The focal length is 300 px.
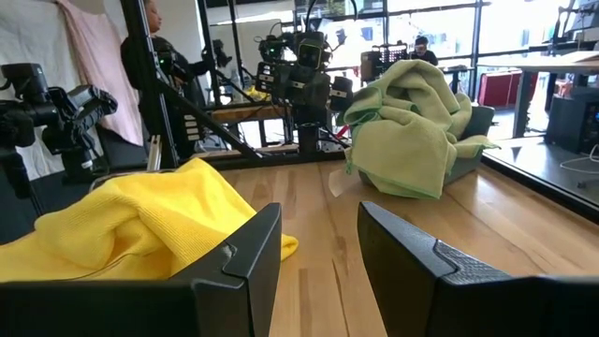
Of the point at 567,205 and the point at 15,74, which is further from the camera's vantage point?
the point at 15,74

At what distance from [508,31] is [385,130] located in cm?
495.9

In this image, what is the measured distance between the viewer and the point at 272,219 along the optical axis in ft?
0.285

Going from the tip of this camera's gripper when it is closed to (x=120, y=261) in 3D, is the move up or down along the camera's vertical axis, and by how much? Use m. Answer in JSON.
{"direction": "down", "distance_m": 0.067}

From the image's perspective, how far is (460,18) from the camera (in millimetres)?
4256

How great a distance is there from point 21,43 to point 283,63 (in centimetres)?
326.3

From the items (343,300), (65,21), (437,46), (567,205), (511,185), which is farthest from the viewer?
(437,46)

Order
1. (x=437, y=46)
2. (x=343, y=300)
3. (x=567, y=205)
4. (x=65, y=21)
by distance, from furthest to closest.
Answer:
(x=437, y=46) → (x=65, y=21) → (x=567, y=205) → (x=343, y=300)

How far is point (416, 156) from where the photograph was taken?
454mm

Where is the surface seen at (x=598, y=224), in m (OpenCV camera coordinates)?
(0.401, 0.077, 0.404)

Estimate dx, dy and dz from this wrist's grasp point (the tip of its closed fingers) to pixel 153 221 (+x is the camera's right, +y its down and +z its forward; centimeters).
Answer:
(-13.9, 2.9, 15.8)

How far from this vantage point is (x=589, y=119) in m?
3.018

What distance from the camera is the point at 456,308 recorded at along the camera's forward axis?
0.054 meters

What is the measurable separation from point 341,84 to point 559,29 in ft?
14.734

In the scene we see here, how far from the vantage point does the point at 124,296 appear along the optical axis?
0.107ft

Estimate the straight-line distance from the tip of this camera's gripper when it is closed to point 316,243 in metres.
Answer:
0.332

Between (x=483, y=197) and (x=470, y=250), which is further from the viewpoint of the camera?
(x=483, y=197)

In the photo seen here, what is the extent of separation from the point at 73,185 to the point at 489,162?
105.9cm

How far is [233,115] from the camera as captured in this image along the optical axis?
6.407 ft

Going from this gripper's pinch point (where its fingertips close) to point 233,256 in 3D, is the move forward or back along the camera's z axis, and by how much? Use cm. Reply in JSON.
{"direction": "back", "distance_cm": 4.4}

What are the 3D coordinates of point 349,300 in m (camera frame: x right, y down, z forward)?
(0.054, 0.141, 0.322)

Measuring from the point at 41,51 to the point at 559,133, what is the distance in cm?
529.7

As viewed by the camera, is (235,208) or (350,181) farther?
(350,181)

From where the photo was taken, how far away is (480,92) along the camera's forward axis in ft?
14.615

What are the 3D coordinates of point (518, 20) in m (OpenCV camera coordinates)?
(2.994, -2.008, 4.106)

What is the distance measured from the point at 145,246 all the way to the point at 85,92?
76.2 centimetres

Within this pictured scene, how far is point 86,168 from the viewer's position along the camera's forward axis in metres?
0.831
